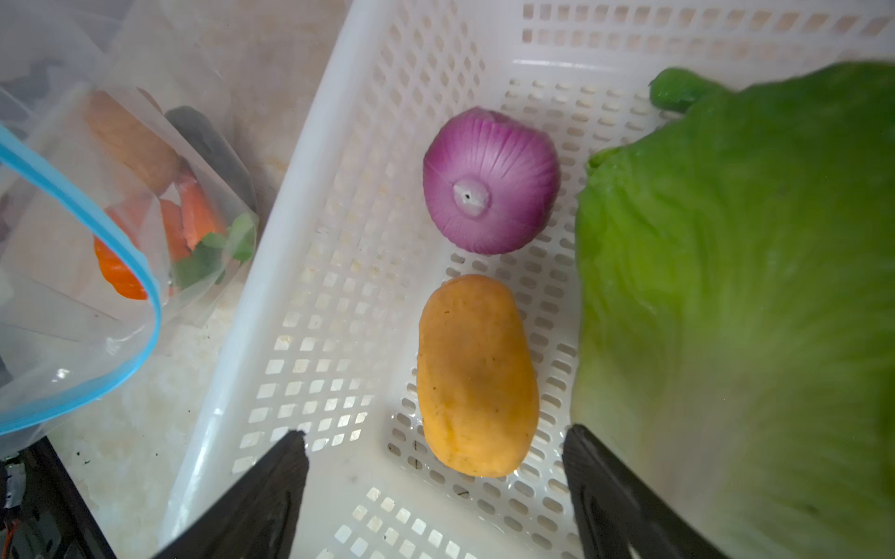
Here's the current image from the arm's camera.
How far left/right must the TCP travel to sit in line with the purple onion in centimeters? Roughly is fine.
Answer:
right 3
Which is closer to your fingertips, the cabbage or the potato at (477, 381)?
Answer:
potato
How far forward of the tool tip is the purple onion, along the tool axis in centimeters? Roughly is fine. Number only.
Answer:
9
